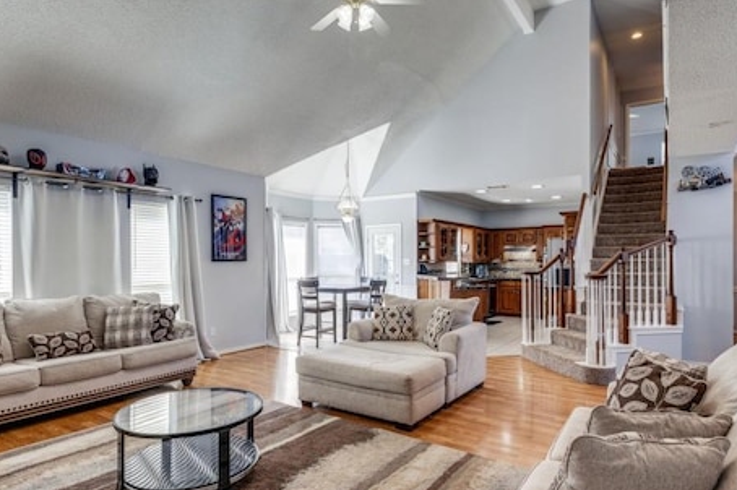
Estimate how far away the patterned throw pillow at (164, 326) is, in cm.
465.6
